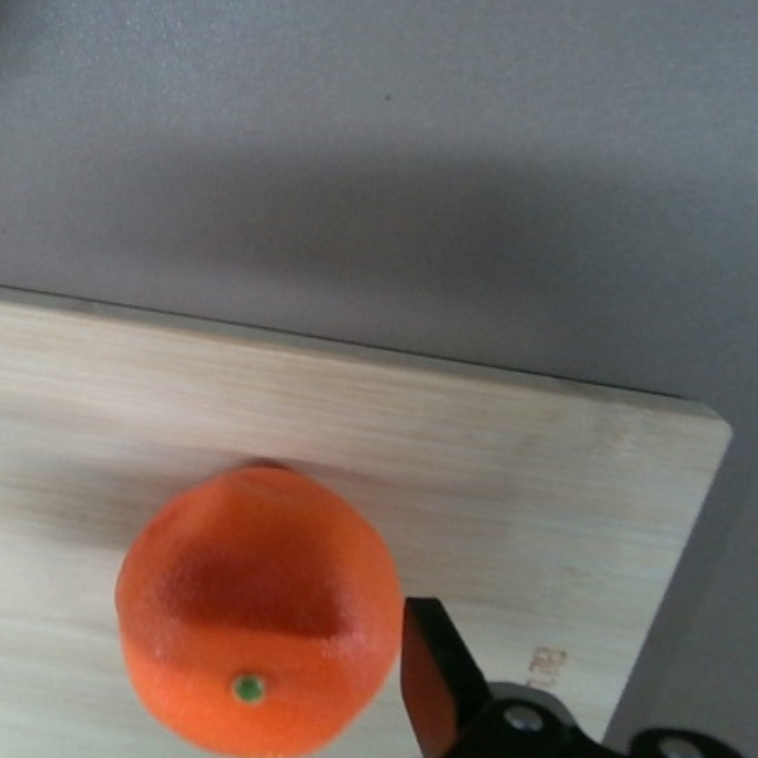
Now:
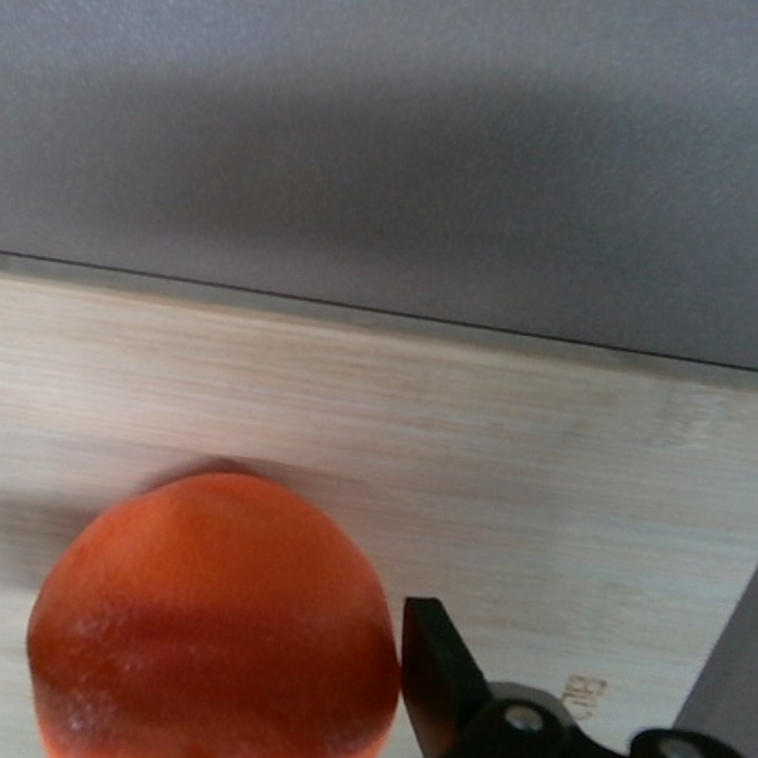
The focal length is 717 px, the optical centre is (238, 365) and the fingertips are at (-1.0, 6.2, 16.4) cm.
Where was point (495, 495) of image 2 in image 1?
[470, 493]
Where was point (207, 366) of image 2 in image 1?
[246, 388]
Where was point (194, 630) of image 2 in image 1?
[245, 583]
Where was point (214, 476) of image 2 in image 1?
[255, 470]
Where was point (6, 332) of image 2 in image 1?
[92, 361]
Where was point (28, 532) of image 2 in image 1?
[98, 521]
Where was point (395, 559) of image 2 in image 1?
[393, 545]
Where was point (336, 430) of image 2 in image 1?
[346, 439]
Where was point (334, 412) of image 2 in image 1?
[344, 425]
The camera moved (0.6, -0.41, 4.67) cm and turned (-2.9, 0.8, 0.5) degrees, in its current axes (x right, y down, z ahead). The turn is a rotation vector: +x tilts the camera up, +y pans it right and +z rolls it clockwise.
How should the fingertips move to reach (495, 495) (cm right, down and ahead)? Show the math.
Match in image 1: (470, 493)
Lens distortion: small
With the camera's turn undone = (470, 493) rotated by (2.9, -0.8, -0.5) degrees = (458, 453)
Disparity in y = 453 − 495 = -42 px
Pixels from centre = 453 − 365 = 88 px
Depth = (focal length × move down − pixels from centre × move ahead) ÷ disparity = (717 × (-0.41) − 88 × 4.67) ÷ (-42) = (-293.97 − 410.96) ÷ (-42) = -704.93 ÷ (-42) = 16.8 cm
Right of the camera = (x − centre x) × depth ÷ focal length = (495 − 238) × 16.8 ÷ 717 = 6.0 cm
Down from the camera = (y − centre y) × depth ÷ focal length = (495 − 365) × 16.8 ÷ 717 = 3.0 cm
Offset = (right, down, depth) − fingertips = (6.0, 3.0, 16.8) − (-1.0, 6.2, 16.4) = (7.0, -3.2, 0.4) cm
Between the fingers? no
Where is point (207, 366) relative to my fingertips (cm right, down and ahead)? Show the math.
Match in image 1: (246, 388)
Lens distortion: small
With the camera's turn undone = (246, 388) rotated by (2.9, -0.8, -0.5) degrees = (236, 352)
Disparity in x = 236 − 207 = 29 px
Pixels from centre = 236 − 238 = -2 px
Depth = (focal length × move right − pixels from centre × move ahead) ÷ disparity = (717 × 0.6 − (-2) × 4.67) ÷ 29 = (430.2 − (-9.34)) ÷ 29 = 439.54 ÷ 29 = 15.2 cm
Right of the camera = (x − centre x) × depth ÷ focal length = (207 − 238) × 15.2 ÷ 717 = -0.7 cm
Down from the camera = (y − centre y) × depth ÷ focal length = (366 − 365) × 15.2 ÷ 717 = 0.0 cm
Offset = (right, down, depth) − fingertips = (-0.7, 0.0, 15.2) − (-1.0, 6.2, 16.4) = (0.3, -6.2, -1.2) cm
Between the fingers? no
